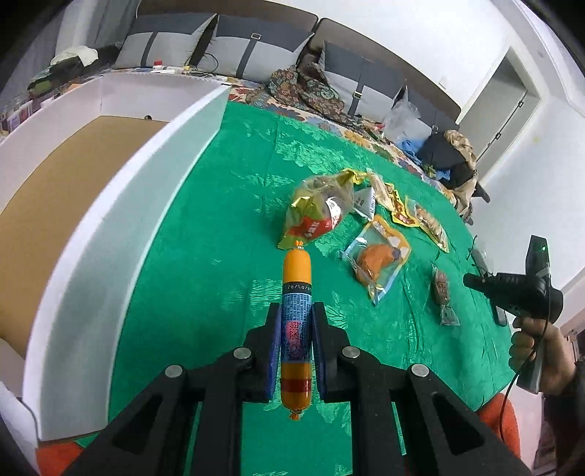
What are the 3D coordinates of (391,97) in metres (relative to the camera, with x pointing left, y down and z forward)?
(-0.601, -0.971, 1.079)

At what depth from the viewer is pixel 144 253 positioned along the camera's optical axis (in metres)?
0.184

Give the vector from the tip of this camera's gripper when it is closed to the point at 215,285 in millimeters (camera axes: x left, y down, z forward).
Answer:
(76, -3, 72)

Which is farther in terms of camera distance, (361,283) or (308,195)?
(361,283)

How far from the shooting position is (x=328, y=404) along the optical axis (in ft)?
0.566

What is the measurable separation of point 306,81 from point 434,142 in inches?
35.55

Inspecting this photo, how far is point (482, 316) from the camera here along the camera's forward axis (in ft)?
1.195

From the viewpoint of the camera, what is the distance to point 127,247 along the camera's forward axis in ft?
0.463

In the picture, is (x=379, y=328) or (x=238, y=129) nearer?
(x=379, y=328)

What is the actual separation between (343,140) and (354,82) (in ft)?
2.652

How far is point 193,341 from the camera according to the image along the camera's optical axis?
6.47 inches

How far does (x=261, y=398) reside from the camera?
62mm

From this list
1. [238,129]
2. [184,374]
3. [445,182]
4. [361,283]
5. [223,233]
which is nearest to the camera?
[184,374]

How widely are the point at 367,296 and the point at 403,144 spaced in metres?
1.332

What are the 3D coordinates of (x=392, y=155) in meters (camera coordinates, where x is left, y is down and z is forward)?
(-0.487, -0.487, 0.988)

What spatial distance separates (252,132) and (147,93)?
0.790 feet

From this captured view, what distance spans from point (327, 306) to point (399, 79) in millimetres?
1547

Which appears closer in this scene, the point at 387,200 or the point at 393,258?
the point at 393,258

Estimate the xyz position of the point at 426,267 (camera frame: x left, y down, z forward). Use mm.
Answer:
(-240, 30, 363)

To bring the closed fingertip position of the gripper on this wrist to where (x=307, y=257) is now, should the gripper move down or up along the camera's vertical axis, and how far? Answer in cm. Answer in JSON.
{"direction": "up", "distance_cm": 3.1}

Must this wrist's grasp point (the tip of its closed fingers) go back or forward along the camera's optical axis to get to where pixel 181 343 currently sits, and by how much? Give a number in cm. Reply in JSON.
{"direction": "forward", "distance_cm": 2.8}

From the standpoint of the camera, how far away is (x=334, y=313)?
0.236 meters

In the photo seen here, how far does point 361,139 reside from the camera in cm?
92.2

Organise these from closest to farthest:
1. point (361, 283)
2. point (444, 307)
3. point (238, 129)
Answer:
1. point (361, 283)
2. point (444, 307)
3. point (238, 129)

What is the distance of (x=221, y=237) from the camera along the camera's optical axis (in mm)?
238

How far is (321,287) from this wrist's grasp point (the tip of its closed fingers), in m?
0.124

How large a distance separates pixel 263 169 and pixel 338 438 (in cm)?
37.2
